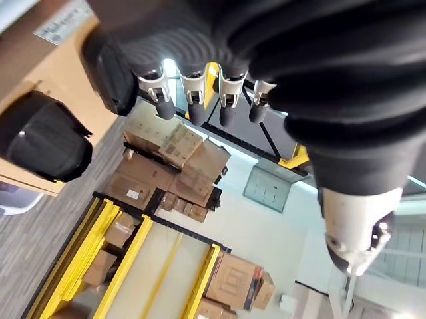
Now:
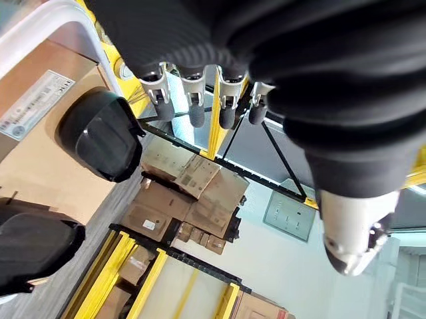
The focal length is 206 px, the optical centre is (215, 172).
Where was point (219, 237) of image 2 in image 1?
[201, 206]
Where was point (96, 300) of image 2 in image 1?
[82, 262]
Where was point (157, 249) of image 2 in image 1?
[142, 215]
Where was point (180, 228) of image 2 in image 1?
[163, 198]
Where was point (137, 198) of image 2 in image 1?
[119, 169]
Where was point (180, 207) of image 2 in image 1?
[164, 178]
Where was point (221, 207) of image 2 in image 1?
[204, 175]
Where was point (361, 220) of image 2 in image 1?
on the gripper
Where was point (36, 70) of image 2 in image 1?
out of view
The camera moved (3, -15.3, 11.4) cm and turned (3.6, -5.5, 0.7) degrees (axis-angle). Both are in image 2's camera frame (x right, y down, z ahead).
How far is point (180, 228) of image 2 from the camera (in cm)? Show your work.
Match in image 1: (163, 198)
Lens distortion: small
Corrected for the turn = (163, 198) rotated by (-3.6, 5.5, -0.7) degrees = (184, 211)
Shift in y = 211 − 228 = -17 px
Pixels from centre = 211 − 172 = 39 px
Depth = (focal length × move down − pixels from centre × move ahead) ÷ shift = (206 × (-15.3) − 39 × 11.4) ÷ (-17) = (-3151.8 − 444.6) ÷ (-17) = -3596.4 ÷ (-17) = 211.6 cm
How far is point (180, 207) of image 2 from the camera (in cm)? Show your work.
Match in image 1: (164, 178)
Lens distortion: small
Corrected for the turn = (164, 178) rotated by (-3.6, 5.5, -0.7) degrees = (185, 191)
Shift in y = 191 − 207 = -16 px
Pixels from centre = 191 − 172 = 19 px
Depth = (focal length × move down − pixels from centre × move ahead) ÷ shift = (206 × (-15.3) − 19 × 11.4) ÷ (-16) = (-3151.8 − 216.6) ÷ (-16) = -3368.4 ÷ (-16) = 210.5 cm
